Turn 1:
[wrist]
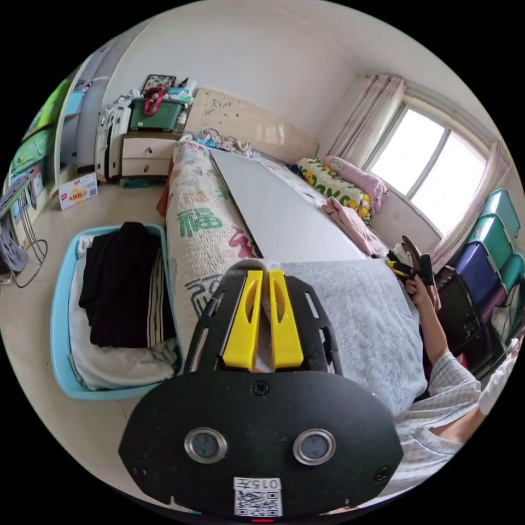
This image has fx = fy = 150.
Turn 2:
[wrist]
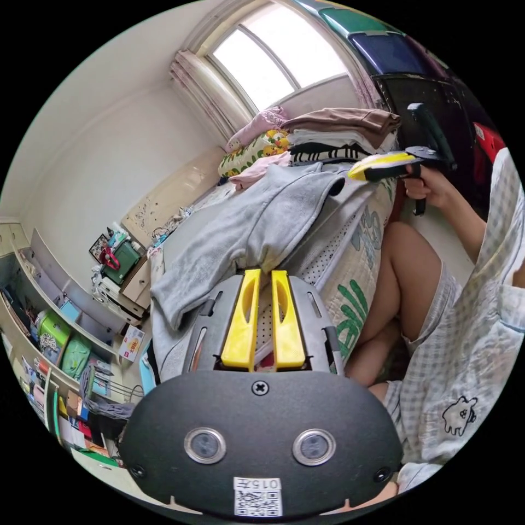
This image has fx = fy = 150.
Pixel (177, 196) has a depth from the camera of 311.3 cm.
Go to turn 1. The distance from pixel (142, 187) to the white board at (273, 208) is 233.0 cm.
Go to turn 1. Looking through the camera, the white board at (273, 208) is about 76.6 cm away.
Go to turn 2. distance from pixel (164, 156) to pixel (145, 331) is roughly 401.4 cm
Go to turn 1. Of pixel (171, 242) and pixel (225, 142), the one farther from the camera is pixel (225, 142).
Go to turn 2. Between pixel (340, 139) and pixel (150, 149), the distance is 426.0 cm.
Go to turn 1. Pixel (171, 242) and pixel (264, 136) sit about 349.1 cm from each other.
